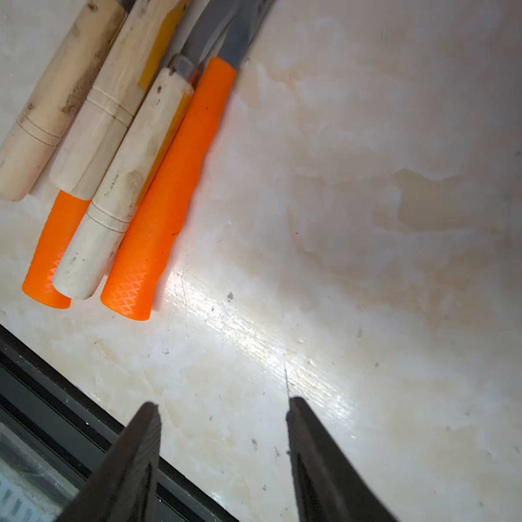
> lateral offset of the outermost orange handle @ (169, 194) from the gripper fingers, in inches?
Left 1.3 in
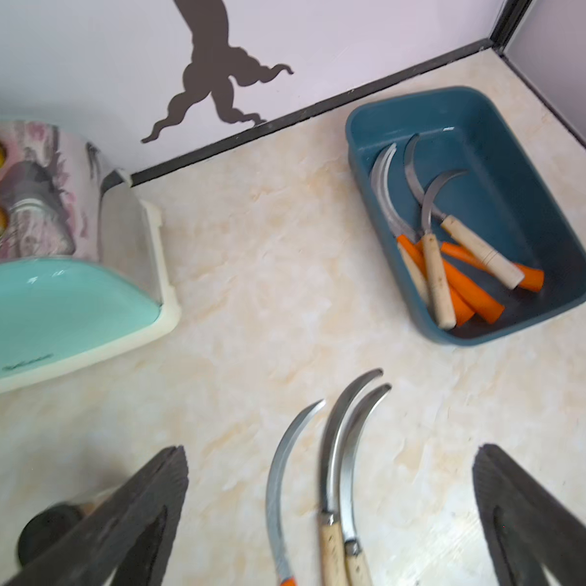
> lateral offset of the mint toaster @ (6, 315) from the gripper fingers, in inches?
Left 9.5 in
